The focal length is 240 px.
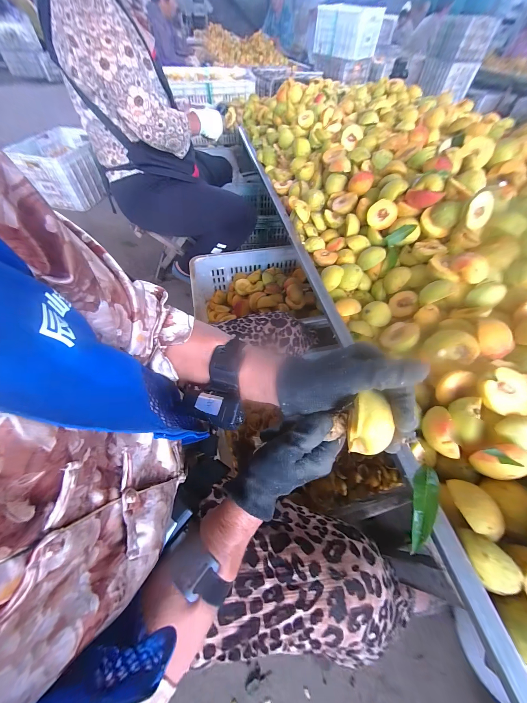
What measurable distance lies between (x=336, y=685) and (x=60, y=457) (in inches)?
28.75

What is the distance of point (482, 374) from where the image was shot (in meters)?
0.318

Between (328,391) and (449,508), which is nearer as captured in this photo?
(328,391)

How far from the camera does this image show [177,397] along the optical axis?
28.9cm

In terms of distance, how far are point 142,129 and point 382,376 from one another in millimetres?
900

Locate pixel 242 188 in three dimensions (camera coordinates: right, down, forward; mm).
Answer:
(-103, -799, 1174)

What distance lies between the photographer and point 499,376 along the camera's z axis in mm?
310

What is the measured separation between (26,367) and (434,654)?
874 mm

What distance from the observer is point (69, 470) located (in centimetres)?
12.6

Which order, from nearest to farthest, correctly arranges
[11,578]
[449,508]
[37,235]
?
1. [11,578]
2. [37,235]
3. [449,508]

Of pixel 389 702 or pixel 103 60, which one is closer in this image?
pixel 389 702

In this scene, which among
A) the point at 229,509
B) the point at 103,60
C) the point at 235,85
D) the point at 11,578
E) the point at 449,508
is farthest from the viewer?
the point at 235,85

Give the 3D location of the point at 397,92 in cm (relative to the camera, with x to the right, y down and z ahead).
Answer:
(56.9, -109.7, 101.3)

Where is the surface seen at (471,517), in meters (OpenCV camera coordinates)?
(0.227, 0.181, 0.260)

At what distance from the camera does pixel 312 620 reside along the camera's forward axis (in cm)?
24.1

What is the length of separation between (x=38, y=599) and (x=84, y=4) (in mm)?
1003

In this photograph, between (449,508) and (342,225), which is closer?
(449,508)

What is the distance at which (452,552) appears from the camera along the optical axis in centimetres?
26.1

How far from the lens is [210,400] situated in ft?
0.850

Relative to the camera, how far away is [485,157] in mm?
551

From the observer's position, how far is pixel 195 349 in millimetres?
272

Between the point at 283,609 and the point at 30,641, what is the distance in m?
0.224
